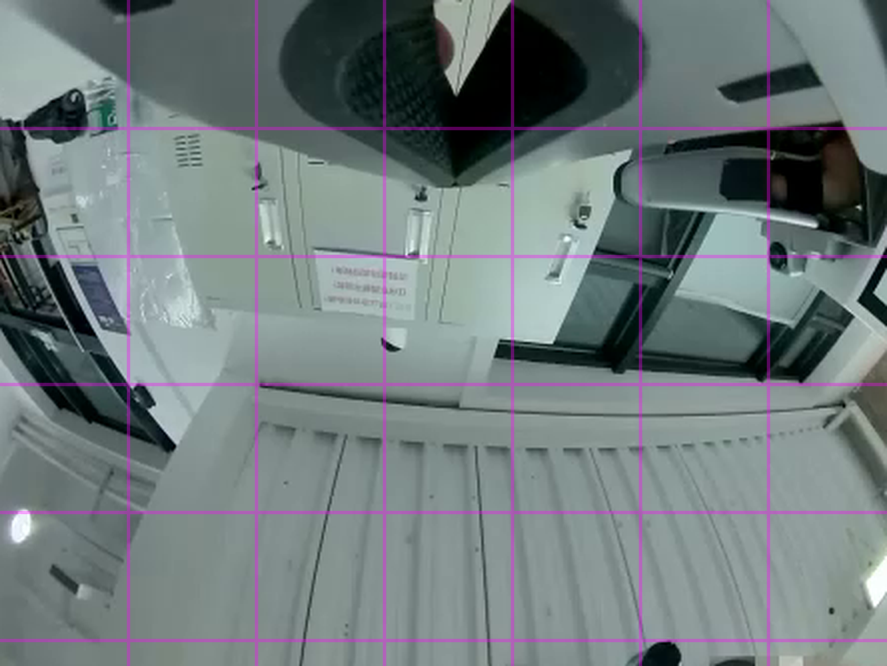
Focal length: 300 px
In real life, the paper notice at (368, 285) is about 21.5cm long.
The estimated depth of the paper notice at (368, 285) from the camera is 62.1cm.
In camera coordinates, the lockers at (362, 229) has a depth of 54.6cm.
